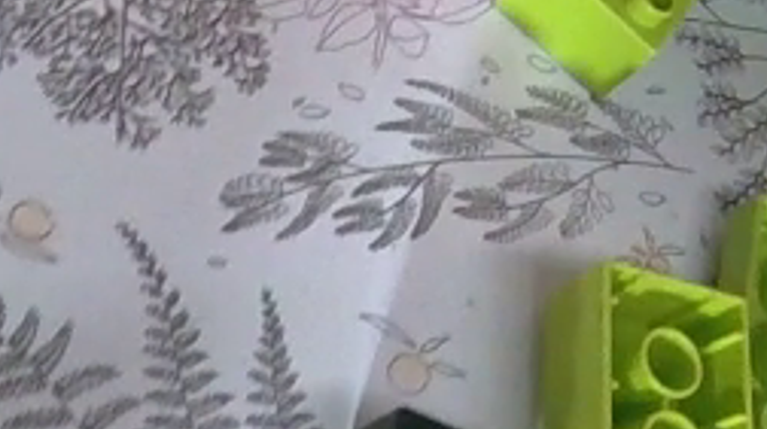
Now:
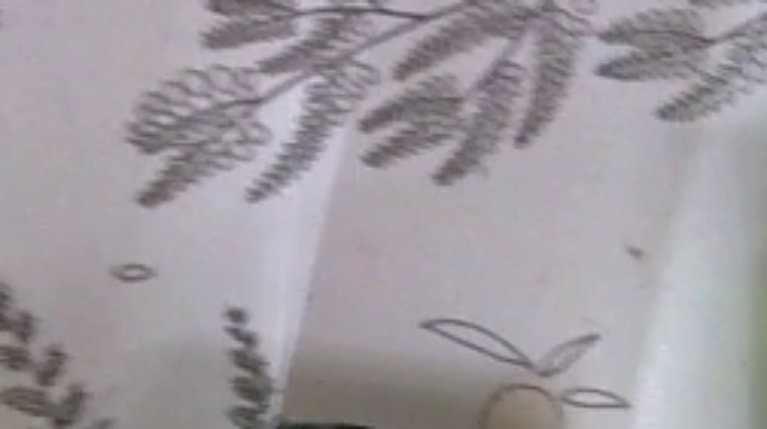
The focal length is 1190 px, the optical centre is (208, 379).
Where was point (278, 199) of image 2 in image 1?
[291, 240]
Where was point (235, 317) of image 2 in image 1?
[266, 293]
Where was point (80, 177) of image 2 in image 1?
[194, 213]
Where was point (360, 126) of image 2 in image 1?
[333, 214]
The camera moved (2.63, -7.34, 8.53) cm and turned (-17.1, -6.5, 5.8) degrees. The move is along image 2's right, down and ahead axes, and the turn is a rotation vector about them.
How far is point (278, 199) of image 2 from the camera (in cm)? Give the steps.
Match in image 1: (291, 240)
Lens distortion: small
Without the rotation = (291, 240) rotated by (17.1, 6.5, -5.8) degrees = (407, -166)
Shift in y = -166 − 199 = -365 px
Pixels from centre = -166 − 379 = -545 px
Depth = (focal length × move down − pixels from centre × move ahead) / shift = (1190 × (-7.34) − (-545) × 8.53) / (-365) = (-8734.6 − (-4648.85)) / (-365) = -4085.75 / (-365) = 11.2 cm
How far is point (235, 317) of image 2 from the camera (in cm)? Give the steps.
Match in image 1: (266, 293)
Lens distortion: small
Without the rotation = (266, 293) rotated by (17.1, 6.5, -5.8) degrees = (384, -100)
Shift in y = -100 − 317 = -417 px
Pixels from centre = -100 − 379 = -479 px
Depth = (focal length × move down − pixels from centre × move ahead) / shift = (1190 × (-7.34) − (-479) × 8.53) / (-417) = (-8734.6 − (-4085.87)) / (-417) = -4648.73 / (-417) = 11.1 cm
